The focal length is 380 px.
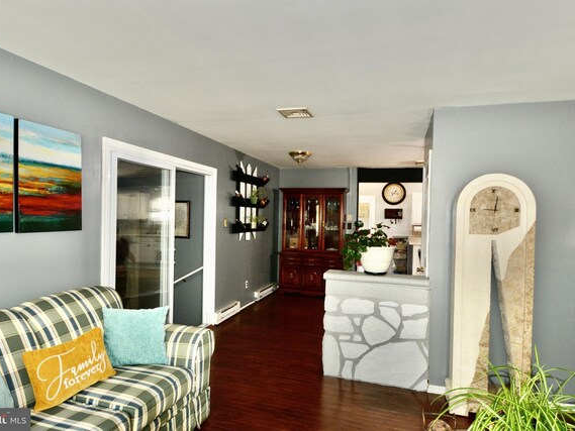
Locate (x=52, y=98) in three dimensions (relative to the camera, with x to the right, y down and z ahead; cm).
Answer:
(-157, -78, 252)

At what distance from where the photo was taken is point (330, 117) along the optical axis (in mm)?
3539

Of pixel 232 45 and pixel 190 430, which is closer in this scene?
pixel 232 45

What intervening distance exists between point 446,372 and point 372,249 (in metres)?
1.18

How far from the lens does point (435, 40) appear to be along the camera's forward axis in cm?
198

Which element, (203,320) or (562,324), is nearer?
(562,324)

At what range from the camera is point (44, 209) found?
2.44 metres

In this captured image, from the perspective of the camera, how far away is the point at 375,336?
11.0ft

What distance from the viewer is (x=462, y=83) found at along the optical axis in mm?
2585

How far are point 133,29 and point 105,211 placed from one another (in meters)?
1.54

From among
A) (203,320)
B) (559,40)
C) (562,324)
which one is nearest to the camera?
(559,40)

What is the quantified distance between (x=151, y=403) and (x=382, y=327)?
2.03 meters

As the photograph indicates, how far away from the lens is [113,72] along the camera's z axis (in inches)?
98.8

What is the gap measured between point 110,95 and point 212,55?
125 cm

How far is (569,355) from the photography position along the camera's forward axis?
114 inches

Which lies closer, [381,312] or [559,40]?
[559,40]

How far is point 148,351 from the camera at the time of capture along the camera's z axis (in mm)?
2451

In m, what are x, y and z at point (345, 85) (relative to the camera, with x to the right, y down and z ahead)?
(0.40, -0.91, 2.67)

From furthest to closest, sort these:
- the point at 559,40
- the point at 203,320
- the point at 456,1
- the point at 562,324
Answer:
the point at 203,320 → the point at 562,324 → the point at 559,40 → the point at 456,1

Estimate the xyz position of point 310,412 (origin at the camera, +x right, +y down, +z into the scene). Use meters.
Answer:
(0.17, 1.46, 2.83)

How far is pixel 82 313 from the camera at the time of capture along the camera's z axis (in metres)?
2.40

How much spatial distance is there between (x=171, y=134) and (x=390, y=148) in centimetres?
279

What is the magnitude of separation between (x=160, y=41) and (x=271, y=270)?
545 cm
